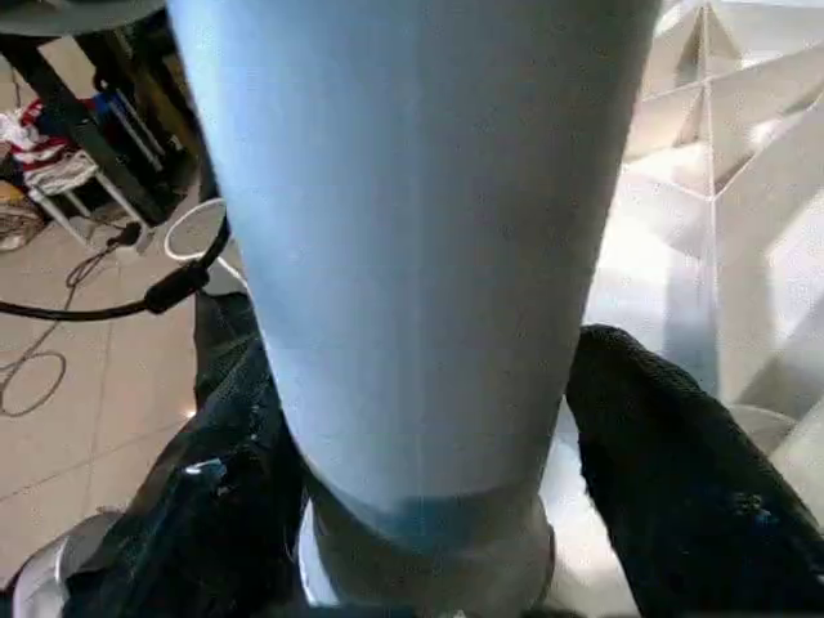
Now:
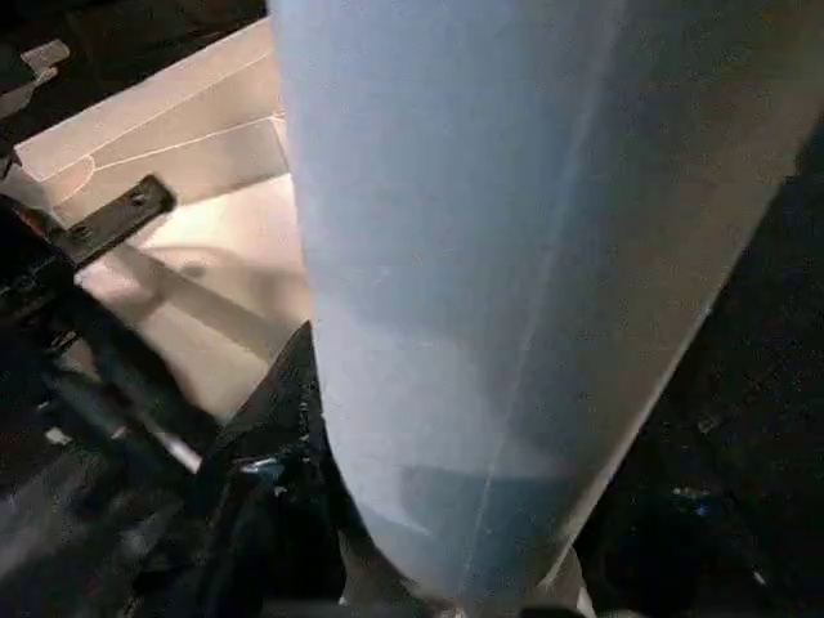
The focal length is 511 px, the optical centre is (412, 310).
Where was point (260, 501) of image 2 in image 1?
on the gripper
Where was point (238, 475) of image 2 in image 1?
on the gripper
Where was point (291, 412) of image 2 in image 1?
on the gripper
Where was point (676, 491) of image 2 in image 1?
on the gripper
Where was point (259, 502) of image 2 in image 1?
on the gripper
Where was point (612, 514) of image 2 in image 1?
on the gripper
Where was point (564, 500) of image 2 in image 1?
on the gripper
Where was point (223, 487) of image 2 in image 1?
on the gripper
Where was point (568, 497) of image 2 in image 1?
on the gripper
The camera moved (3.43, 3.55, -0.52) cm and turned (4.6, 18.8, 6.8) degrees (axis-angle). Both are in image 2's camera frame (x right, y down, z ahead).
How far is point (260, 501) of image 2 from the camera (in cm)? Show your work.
Match in image 1: it moves with the camera, so can't triangulate
Depth by eye: about 6.3 cm
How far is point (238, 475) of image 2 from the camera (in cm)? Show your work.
Match in image 1: it moves with the camera, so can't triangulate
Depth by eye: about 6.7 cm
